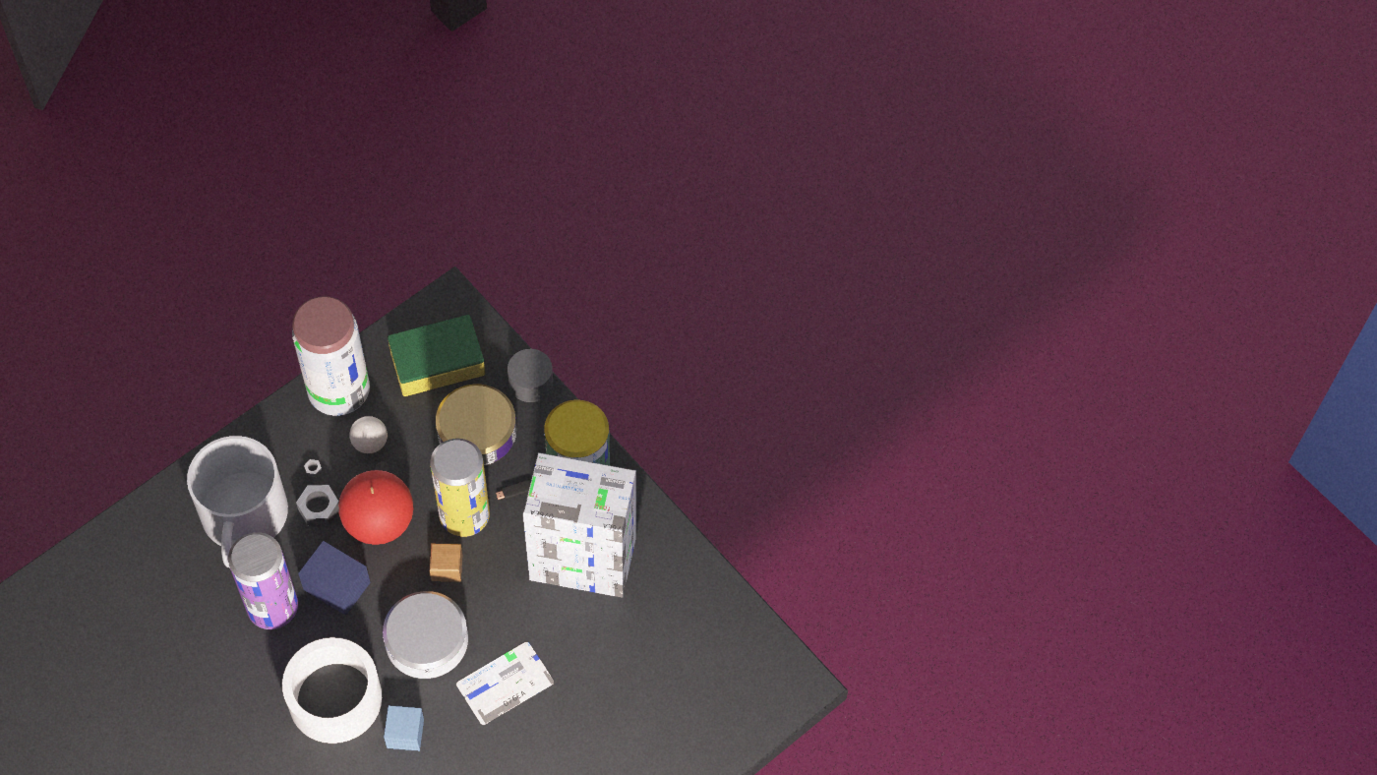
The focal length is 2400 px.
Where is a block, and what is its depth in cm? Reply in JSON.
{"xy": [403, 728], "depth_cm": 238.9}
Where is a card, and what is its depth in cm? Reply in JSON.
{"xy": [505, 683], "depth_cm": 244.8}
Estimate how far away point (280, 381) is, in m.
3.598
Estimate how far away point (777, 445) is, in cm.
356.5
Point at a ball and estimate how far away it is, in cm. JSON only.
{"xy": [368, 435], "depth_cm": 253.4}
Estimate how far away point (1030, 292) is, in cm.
369.4
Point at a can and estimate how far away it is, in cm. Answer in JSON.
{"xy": [263, 580], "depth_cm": 235.7}
